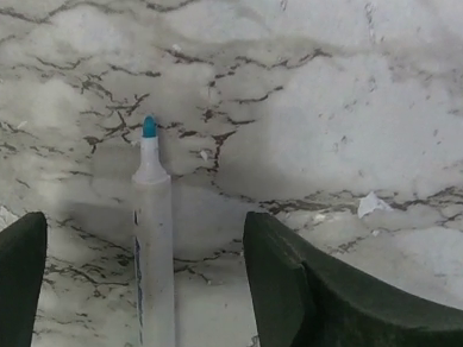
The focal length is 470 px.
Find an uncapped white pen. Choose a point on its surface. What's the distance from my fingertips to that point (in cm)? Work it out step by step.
Where the fingertips would meet: pixel (146, 221), depth ≈ 14.9 cm
Uncapped white pen: pixel (154, 292), depth ≈ 16.1 cm
Ahead = object depth − fingertip depth = 16.1 − 14.9 = 1.2 cm
Right of the fingertips ≈ 0.2 cm
Down from the fingertips ≈ 2.6 cm
Straight-line distance = √(ahead² + right² + down²) = √(1.2² + 0.2² + 2.6²) = 2.9 cm
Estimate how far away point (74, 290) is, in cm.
17.1
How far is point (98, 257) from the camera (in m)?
0.17
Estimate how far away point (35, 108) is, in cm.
15.4
